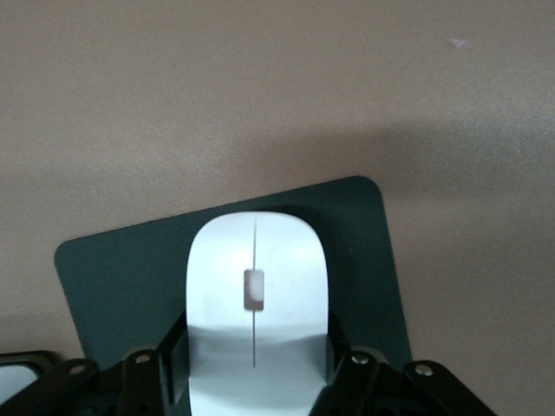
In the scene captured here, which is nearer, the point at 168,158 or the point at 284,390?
the point at 284,390

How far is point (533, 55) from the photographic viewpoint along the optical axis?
5.42 inches

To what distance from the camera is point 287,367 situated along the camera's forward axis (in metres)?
0.133

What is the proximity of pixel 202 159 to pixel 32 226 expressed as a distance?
0.094 m

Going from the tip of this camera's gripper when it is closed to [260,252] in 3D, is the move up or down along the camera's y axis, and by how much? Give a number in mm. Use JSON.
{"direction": "up", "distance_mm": 46}

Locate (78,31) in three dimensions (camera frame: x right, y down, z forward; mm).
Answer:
(-92, -82, 152)

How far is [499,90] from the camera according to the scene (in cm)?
14.0

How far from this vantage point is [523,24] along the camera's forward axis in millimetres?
136

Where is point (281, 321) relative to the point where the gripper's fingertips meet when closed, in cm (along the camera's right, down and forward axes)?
(1.1, -2.0, -3.3)

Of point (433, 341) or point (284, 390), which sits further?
point (433, 341)

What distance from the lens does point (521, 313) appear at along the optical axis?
15.2 centimetres

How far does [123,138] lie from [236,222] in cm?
7.2

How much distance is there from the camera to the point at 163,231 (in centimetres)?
16.0

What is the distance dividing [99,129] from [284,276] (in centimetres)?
11.1

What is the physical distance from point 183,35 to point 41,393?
0.468 feet

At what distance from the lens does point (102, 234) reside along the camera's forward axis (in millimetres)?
163

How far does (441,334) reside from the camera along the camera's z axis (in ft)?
0.514

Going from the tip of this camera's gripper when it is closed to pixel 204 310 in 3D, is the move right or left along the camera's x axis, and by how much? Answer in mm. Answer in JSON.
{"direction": "left", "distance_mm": 20}

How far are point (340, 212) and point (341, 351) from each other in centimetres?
5.9

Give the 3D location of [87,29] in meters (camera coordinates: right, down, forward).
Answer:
(-0.088, -0.083, 0.151)

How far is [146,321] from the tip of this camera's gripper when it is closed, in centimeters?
5.7

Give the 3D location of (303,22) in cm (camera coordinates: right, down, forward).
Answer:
(1.0, -8.1, 14.3)

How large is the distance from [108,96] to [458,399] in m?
0.178

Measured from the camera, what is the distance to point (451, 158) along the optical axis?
146 millimetres
